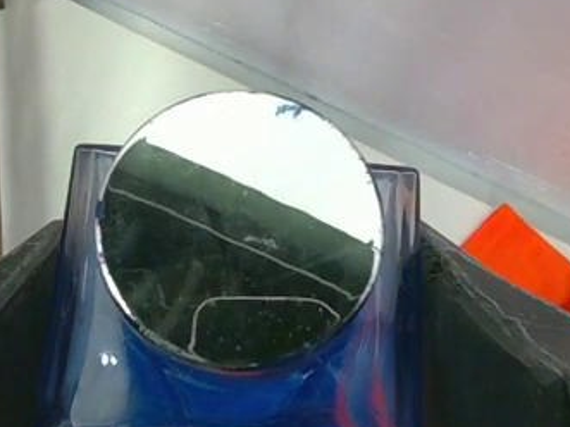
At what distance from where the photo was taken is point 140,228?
0.104 metres

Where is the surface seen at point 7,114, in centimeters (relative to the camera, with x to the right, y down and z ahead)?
(-15.8, -5.6, 41.1)

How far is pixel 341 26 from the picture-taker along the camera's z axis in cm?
37.2

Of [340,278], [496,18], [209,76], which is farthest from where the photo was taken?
[209,76]

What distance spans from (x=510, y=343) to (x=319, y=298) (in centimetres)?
2.7

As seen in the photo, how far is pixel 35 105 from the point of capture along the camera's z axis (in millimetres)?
414

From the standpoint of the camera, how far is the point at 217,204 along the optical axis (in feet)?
0.346

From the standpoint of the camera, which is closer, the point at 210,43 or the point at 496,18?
the point at 496,18

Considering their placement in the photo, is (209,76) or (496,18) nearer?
(496,18)

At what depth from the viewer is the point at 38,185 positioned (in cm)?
40.2

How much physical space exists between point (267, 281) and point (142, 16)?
14.53 inches

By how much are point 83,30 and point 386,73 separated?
18.1 centimetres

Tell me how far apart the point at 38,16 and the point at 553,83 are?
0.289 m

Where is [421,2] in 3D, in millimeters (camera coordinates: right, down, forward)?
(60, -94, 329)

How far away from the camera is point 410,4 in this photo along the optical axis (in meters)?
0.333

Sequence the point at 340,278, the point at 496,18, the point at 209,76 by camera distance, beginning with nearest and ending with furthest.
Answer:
the point at 340,278, the point at 496,18, the point at 209,76

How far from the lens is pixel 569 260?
41.9 centimetres

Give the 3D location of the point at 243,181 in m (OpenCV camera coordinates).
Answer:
(-0.006, -0.005, 0.107)

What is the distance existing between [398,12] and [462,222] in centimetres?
13.5

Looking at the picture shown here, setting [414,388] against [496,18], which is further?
[496,18]

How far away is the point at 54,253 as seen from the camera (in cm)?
12.0

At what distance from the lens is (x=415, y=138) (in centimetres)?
43.0

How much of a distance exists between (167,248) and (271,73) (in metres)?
0.344
